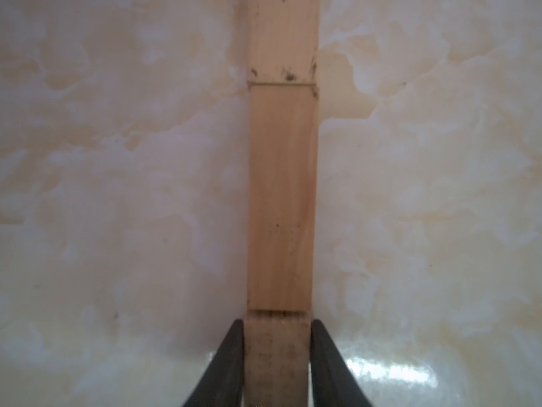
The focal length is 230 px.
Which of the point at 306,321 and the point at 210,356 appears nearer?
the point at 306,321

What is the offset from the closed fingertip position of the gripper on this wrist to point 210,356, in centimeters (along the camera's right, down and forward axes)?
(-2.9, 1.1, 0.3)

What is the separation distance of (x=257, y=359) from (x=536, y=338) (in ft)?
0.392

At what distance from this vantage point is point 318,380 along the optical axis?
73 mm

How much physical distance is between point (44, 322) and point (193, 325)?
0.206 ft

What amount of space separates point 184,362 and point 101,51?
12.3cm

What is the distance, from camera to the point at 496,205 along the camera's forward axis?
0.090 m

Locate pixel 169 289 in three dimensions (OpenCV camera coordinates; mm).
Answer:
(-42, 33, 97)

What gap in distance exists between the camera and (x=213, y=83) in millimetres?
90

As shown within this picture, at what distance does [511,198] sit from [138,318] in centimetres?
16.2

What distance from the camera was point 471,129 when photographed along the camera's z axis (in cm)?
8.8

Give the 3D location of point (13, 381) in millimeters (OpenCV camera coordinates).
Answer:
(-110, 72, 102)

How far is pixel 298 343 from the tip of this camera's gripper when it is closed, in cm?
1.9

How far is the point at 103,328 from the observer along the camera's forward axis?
0.099m

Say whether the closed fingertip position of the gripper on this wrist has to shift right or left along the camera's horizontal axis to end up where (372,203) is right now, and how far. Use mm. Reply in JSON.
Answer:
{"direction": "right", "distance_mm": 38}

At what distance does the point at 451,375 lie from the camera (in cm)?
9.6

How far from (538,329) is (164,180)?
16.8 cm

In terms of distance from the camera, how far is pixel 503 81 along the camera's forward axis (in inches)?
3.40

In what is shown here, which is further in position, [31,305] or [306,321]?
[31,305]

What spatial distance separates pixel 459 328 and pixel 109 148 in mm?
161

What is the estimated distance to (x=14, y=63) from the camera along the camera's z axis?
9.2 centimetres

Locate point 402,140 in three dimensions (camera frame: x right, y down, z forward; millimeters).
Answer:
(53, -24, 89)

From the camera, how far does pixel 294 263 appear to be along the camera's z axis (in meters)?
0.076

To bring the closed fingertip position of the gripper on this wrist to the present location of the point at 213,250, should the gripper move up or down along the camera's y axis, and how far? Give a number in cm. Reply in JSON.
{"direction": "up", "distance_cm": 3.2}
